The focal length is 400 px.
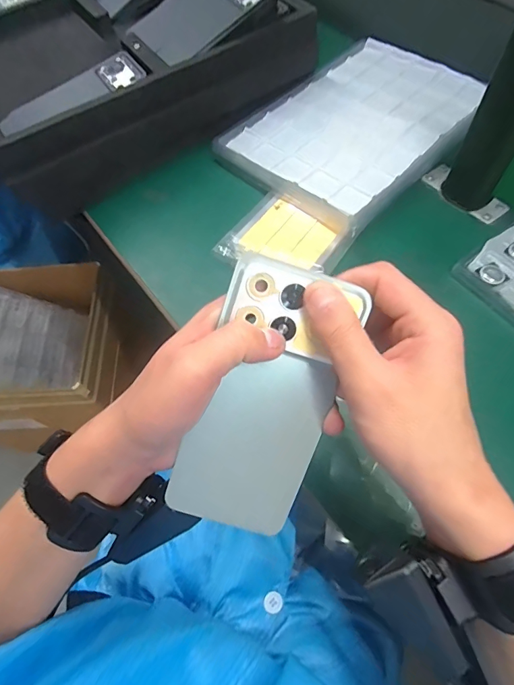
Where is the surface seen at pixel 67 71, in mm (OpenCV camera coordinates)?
(-234, -334, 495)

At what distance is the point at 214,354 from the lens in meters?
0.182

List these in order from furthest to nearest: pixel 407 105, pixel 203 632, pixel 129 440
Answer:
1. pixel 407 105
2. pixel 203 632
3. pixel 129 440

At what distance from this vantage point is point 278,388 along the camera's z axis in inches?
8.94

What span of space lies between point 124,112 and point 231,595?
0.538m

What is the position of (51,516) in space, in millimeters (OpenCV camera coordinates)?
(-113, 96, 222)

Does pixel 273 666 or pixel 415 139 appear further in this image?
pixel 415 139

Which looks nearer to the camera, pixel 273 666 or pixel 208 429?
pixel 208 429

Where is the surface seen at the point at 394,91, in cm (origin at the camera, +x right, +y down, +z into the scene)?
(18.6, -33.9, 54.3)

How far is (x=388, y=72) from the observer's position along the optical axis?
1.849 feet

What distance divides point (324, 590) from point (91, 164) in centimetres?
54.7

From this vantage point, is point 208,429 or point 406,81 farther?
point 406,81

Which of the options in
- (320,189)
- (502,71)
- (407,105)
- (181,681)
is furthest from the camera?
(407,105)

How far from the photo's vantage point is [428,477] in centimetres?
18.3

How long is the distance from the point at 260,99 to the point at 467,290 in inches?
14.30

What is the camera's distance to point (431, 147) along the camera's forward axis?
0.474m

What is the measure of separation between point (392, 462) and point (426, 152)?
419 millimetres

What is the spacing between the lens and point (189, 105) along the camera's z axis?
49.2 centimetres

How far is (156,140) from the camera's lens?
0.500 metres

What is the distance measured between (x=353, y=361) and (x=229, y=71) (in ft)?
1.523

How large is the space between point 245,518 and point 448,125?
50.8cm

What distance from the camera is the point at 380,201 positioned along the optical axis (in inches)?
17.67

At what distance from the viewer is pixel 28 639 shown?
0.799ft
